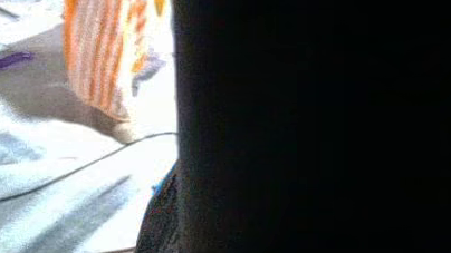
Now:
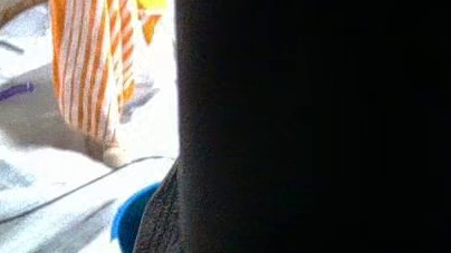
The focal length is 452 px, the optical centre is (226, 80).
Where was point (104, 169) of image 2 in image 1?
[115, 145]
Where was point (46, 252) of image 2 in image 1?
[63, 229]
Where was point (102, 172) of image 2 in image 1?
[113, 147]
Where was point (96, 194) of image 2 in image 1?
[110, 170]
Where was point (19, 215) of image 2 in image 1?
[31, 190]
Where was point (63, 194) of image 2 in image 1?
[75, 169]
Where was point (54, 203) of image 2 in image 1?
[66, 178]
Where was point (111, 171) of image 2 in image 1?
[122, 146]
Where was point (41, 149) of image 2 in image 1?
[48, 122]
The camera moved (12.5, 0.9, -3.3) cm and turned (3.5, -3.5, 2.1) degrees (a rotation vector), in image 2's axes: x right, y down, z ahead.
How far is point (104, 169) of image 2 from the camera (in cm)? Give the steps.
Same point in image 1: (115, 145)
Lens distortion: small
Without the rotation = (115, 145) rotated by (-3.5, 3.5, -2.1) degrees = (146, 176)
Parallax in x = 146 − 104 = 42 px
Pixels from centre = 146 − 226 = -80 px
Depth = (focal length × move right − pixels from centre × move ahead) ÷ parallax = (452 × 12.5 − (-80) × (-3.3)) ÷ 42 = (5650 − 264) ÷ 42 = 5386 ÷ 42 = 128.2 cm
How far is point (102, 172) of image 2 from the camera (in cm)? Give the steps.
Same point in image 1: (113, 147)
Lens distortion: small
Without the rotation = (113, 147) rotated by (-3.5, 3.5, -2.1) degrees = (144, 178)
Parallax in x = 144 − 102 = 42 px
Pixels from centre = 144 − 226 = -82 px
Depth = (focal length × move right − pixels from centre × move ahead) ÷ parallax = (452 × 12.5 − (-82) × (-3.3)) ÷ 42 = (5650 − 270.6) ÷ 42 = 5379.4 ÷ 42 = 128.1 cm
